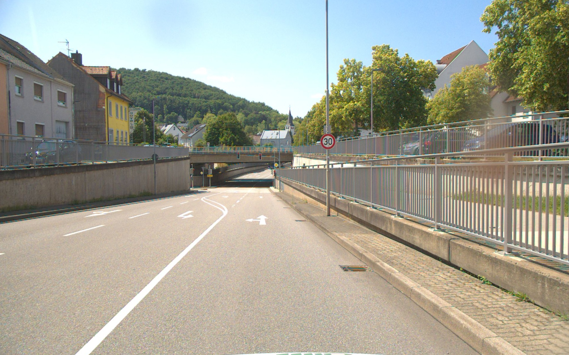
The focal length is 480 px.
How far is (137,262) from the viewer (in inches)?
344

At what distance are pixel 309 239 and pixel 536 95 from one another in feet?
35.0

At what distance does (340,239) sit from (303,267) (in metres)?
3.56

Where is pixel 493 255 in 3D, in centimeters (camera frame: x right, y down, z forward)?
(273, 97, 625)

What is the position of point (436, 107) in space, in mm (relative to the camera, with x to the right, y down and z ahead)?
(17559, -7680, 55282)

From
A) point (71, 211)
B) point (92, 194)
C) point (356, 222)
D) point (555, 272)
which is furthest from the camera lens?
point (92, 194)

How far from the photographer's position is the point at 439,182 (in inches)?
329

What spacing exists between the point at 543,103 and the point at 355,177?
764cm

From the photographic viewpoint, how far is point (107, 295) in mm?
6378

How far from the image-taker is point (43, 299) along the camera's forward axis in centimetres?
610

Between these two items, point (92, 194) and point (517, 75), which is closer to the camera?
point (517, 75)

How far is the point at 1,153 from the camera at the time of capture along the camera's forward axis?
712 inches

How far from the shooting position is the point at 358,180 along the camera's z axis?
1535 cm

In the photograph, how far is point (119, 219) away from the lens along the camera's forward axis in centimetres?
1846

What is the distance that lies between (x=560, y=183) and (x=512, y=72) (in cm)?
1661

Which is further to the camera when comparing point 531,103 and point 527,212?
point 531,103

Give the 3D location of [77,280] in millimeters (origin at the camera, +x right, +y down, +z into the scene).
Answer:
(-3115, 1479, 7260)

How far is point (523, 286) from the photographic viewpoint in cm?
548

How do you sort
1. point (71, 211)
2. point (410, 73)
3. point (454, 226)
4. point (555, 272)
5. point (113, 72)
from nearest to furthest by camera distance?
point (555, 272) < point (454, 226) < point (71, 211) < point (410, 73) < point (113, 72)

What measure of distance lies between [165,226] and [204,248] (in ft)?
17.2

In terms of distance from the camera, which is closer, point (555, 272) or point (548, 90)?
point (555, 272)

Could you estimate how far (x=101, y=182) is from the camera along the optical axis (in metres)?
29.2

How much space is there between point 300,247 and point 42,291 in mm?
5768
